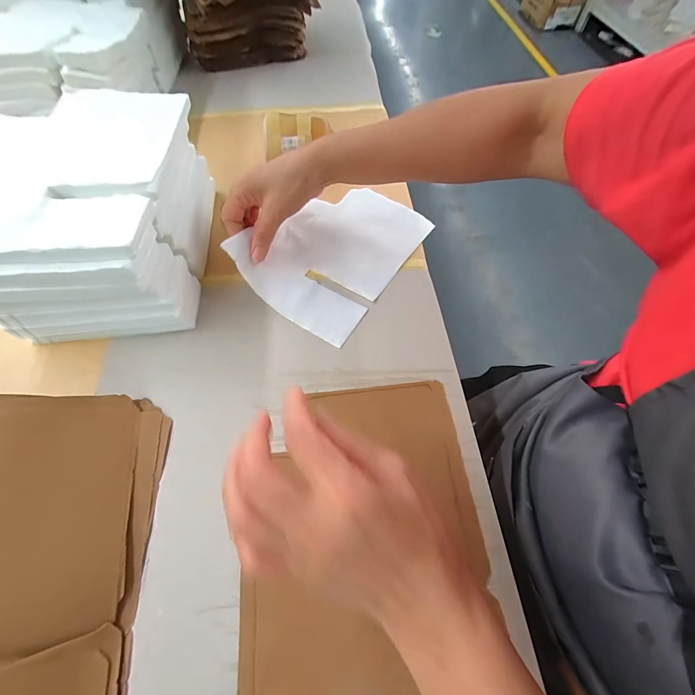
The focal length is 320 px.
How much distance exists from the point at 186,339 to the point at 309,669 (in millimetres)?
304

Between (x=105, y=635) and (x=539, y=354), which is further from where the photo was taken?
(x=539, y=354)

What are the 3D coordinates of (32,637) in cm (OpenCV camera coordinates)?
(-21.3, 19.6, 21.7)

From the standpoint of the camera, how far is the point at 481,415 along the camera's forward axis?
422 mm

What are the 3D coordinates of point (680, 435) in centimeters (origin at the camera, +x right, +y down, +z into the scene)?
(19.2, 5.0, 18.5)

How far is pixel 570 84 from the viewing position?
0.911 feet

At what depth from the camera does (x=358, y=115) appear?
56.2 centimetres

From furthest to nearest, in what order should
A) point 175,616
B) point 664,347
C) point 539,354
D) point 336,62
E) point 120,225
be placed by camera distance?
1. point 539,354
2. point 336,62
3. point 120,225
4. point 175,616
5. point 664,347

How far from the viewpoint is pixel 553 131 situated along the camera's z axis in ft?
0.947

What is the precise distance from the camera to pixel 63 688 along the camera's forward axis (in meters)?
0.210

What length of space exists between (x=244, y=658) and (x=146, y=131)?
0.516m

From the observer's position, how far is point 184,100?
0.366m

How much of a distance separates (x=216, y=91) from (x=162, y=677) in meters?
0.844

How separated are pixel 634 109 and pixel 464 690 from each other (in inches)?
13.77

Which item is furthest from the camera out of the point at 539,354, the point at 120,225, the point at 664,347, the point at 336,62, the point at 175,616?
the point at 539,354

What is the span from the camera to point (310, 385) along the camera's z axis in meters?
0.328

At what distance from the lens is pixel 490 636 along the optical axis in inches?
6.03

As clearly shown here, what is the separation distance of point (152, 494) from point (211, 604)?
3.99 inches

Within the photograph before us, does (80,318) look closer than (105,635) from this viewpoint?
No

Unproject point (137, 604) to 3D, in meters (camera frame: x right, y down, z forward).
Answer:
(-0.159, 0.195, 0.243)

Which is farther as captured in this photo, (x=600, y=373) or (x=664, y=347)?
(x=600, y=373)

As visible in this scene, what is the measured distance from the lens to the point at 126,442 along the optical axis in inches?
11.49

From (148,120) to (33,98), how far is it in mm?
218
